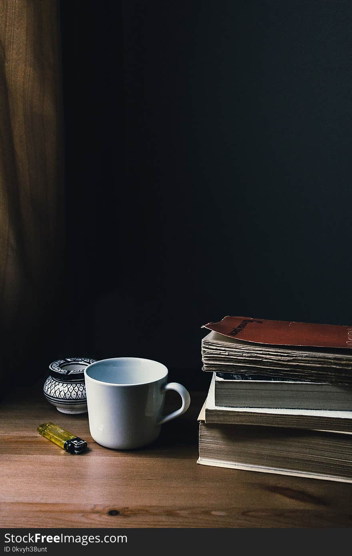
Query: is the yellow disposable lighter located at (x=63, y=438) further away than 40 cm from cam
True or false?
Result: True
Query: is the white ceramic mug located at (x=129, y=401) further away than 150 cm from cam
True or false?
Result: False
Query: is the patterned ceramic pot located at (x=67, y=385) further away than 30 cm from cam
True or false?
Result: True
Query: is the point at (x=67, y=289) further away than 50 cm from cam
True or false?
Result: True
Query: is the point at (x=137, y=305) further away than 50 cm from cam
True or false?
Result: True
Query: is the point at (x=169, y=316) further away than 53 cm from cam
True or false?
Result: True
